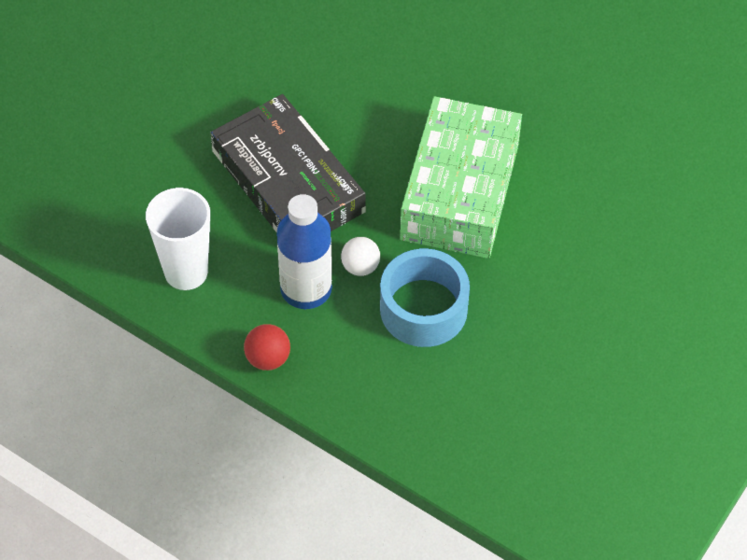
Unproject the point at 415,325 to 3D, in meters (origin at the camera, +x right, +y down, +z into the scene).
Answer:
(0.045, 0.048, 1.994)

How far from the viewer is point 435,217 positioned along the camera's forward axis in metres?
2.049

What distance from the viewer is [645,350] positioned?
2030 millimetres

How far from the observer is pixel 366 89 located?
2218 mm

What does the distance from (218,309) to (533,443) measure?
37.4 centimetres

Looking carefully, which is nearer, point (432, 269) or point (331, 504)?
point (432, 269)

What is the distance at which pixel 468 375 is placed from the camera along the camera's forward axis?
2011 mm

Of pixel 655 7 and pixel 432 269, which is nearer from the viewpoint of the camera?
pixel 432 269

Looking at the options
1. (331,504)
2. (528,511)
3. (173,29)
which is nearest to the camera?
(528,511)

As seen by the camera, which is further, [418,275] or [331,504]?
[331,504]

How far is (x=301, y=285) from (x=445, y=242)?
0.179 m

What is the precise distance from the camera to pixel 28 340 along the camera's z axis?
9.922 feet

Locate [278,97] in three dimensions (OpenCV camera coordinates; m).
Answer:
(-0.109, -0.210, 2.161)

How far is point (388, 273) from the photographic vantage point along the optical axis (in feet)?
6.636

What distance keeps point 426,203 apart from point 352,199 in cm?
8.7

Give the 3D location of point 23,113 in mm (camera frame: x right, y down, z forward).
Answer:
(-408, -195, 2194)

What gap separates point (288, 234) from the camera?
1.956m

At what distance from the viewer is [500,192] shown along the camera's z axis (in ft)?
6.766

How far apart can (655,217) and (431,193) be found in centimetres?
26.2

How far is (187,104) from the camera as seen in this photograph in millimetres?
2204

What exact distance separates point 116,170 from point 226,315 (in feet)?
0.771

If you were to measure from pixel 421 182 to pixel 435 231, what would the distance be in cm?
5.6

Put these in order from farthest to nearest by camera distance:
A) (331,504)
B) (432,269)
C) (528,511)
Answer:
(331,504) > (432,269) > (528,511)
